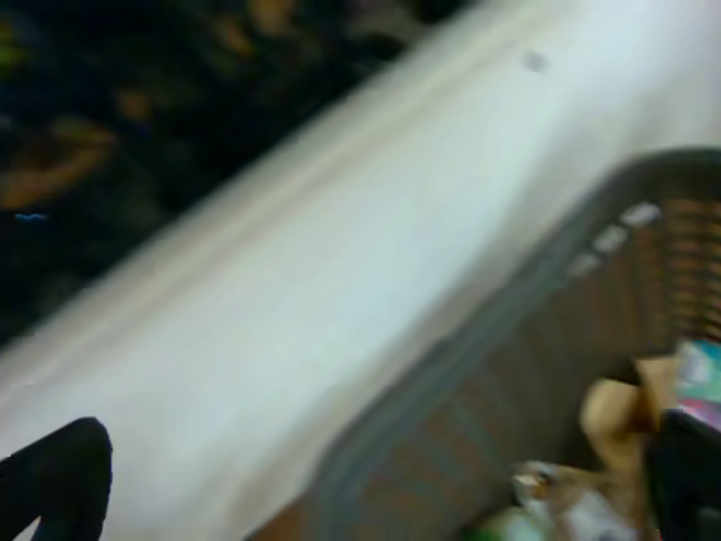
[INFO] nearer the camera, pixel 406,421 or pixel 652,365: Pixel 406,421
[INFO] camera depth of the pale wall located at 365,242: 51.2 centimeters
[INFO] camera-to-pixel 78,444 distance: 8.8 centimeters
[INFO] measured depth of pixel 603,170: 59.8 centimeters
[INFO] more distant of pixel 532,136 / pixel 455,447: Pixel 532,136
